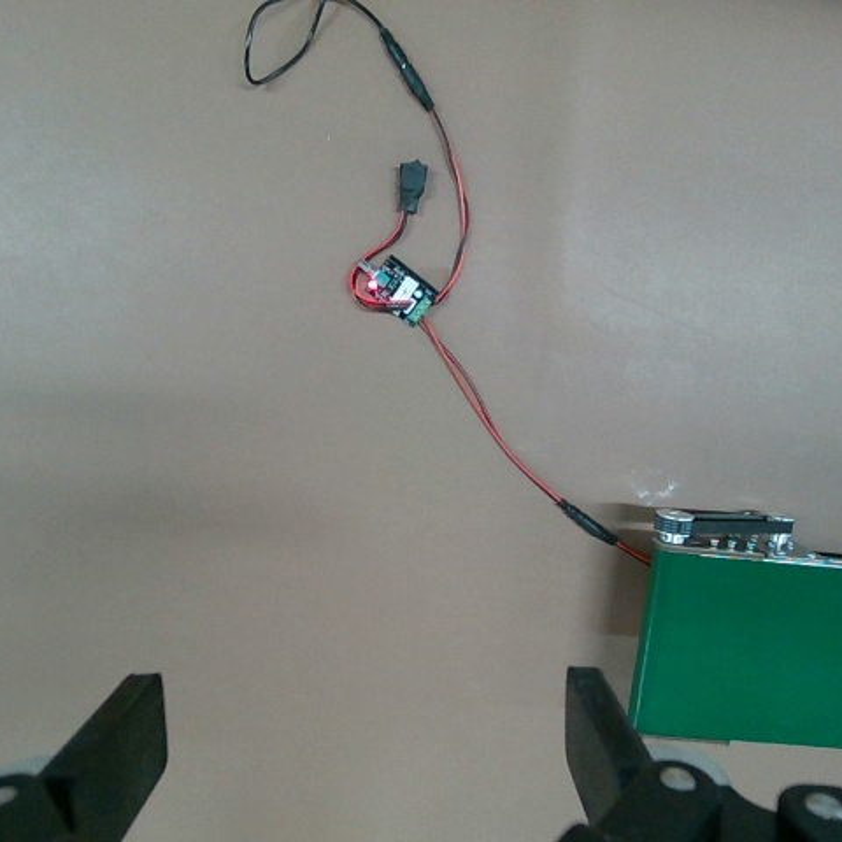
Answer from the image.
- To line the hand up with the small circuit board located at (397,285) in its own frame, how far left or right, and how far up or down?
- left by 2 millimeters and up by 142 millimeters
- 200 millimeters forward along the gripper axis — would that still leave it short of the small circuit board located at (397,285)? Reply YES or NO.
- YES
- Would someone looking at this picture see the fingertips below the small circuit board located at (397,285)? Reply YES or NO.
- YES
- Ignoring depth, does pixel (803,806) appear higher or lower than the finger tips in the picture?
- lower
